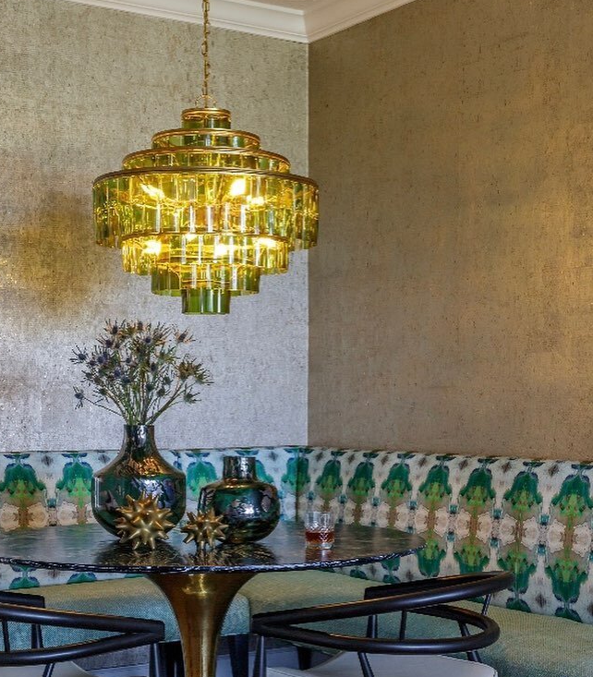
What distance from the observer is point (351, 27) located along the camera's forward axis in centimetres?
521

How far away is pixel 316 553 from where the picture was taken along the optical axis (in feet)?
9.52

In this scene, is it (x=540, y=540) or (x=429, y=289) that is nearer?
(x=540, y=540)

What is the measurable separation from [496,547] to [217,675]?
4.73 feet

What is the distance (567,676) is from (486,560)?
3.28 feet

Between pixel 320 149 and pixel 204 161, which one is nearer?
pixel 204 161

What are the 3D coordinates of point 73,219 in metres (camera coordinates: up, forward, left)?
(0.49, 4.84, 0.91)

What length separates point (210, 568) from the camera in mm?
2701

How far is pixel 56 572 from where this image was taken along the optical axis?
437 centimetres

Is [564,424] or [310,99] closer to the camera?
[564,424]

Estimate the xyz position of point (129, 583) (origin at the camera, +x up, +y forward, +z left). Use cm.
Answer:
(-89, 426, 61)

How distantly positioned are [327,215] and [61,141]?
123 cm

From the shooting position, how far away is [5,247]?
184 inches

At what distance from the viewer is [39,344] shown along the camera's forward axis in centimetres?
471

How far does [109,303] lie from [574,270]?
6.24ft

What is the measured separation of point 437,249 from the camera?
4698mm

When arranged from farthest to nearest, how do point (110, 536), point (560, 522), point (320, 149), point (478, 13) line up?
1. point (320, 149)
2. point (478, 13)
3. point (560, 522)
4. point (110, 536)

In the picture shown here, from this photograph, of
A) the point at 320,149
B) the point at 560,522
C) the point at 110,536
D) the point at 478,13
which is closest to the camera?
the point at 110,536

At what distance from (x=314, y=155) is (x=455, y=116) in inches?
37.1

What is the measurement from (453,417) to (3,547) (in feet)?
6.94

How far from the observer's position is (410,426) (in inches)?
188

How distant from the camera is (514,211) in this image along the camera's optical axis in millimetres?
4362

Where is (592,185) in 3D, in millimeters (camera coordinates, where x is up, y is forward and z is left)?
(519, 4062, -1004)
